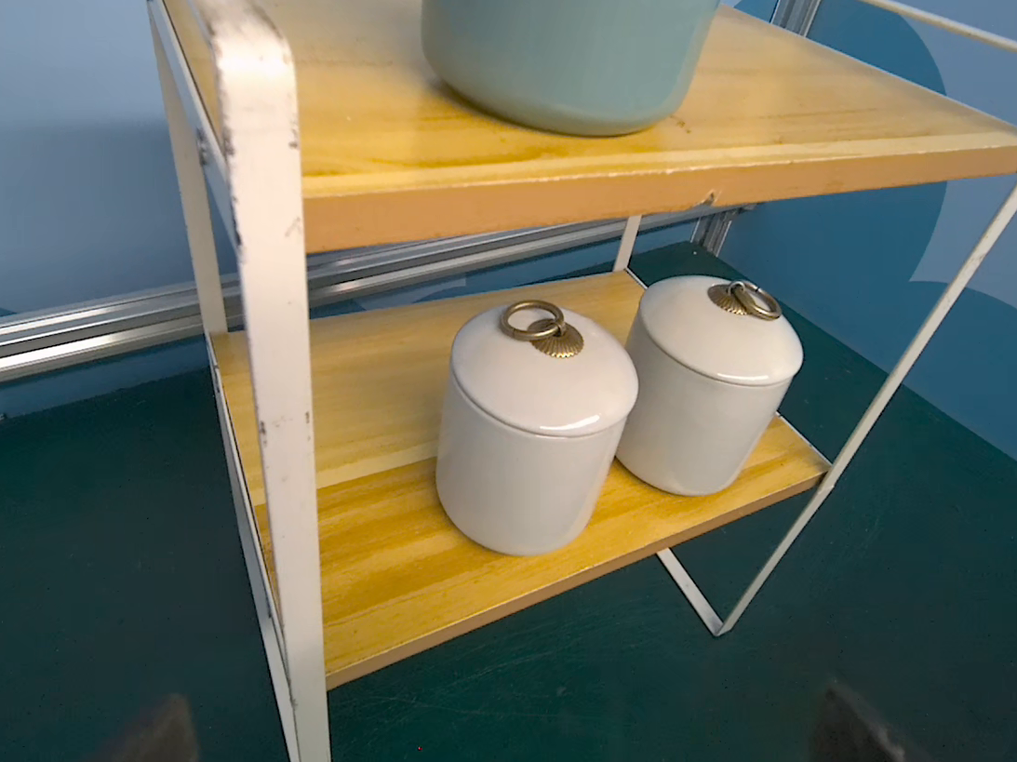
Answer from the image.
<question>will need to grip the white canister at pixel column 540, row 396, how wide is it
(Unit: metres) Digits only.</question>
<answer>0.066</answer>
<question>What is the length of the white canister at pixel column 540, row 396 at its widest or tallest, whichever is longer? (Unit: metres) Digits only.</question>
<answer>0.096</answer>
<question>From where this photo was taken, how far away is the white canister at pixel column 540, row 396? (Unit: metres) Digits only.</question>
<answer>0.221</answer>
